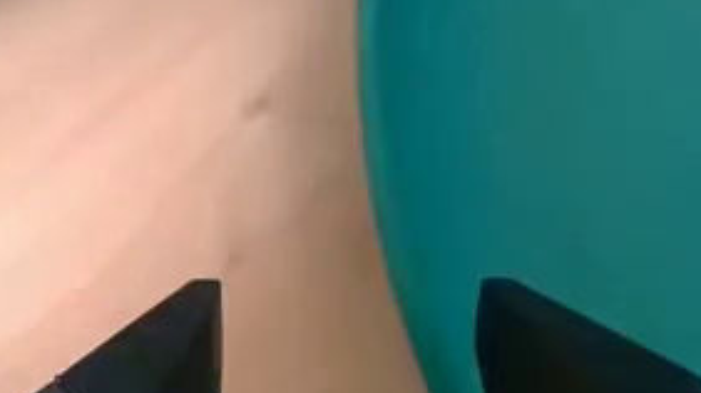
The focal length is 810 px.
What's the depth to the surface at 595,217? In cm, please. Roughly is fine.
14 centimeters
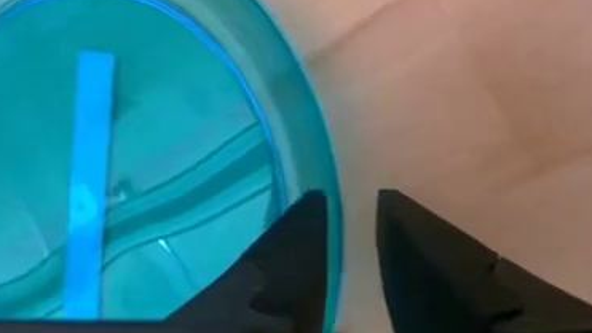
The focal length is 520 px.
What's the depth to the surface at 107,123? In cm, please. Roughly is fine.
13 centimeters
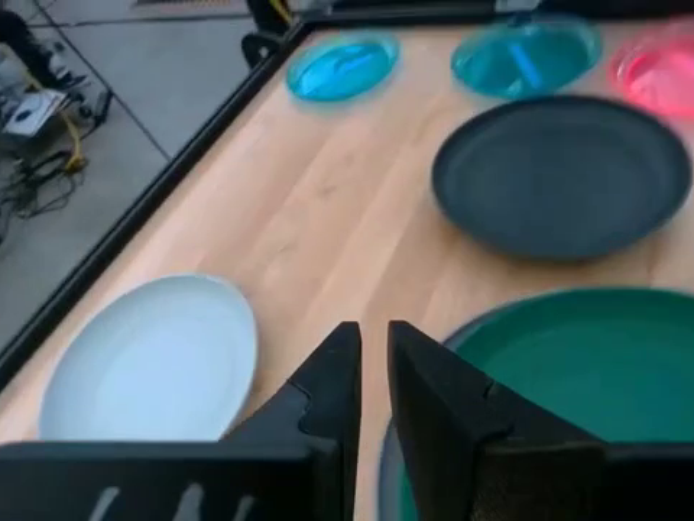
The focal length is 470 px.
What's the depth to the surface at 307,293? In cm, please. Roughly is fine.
41 centimeters
